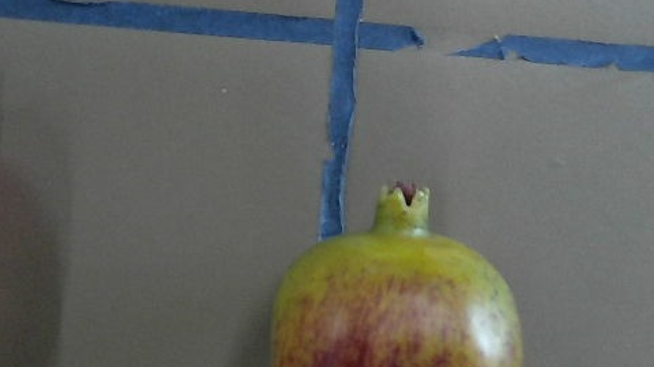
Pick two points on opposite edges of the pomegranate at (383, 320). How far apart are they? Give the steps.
True span ≈ 6.6 cm
Edges: (272, 320), (519, 320)
Apparent span = 519 − 272 = 247 px
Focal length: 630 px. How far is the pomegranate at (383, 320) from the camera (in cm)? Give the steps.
Depth = focal length × true span / apparent span = 630 × 6.6 / 247 = 16.8 cm
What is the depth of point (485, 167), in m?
0.233
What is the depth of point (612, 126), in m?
0.237
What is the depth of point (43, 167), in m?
0.225
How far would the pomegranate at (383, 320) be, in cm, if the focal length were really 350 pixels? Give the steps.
Depth = focal length × true span / apparent span = 350 × 6.6 / 247 = 9.4 cm
